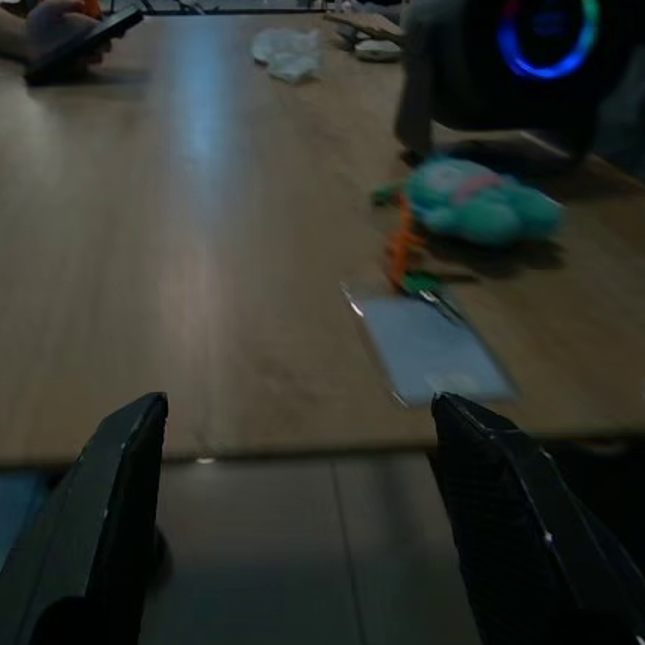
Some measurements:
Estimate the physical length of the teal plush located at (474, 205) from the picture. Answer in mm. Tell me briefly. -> Along its longest axis, the teal plush located at (474, 205) measures 103 mm.
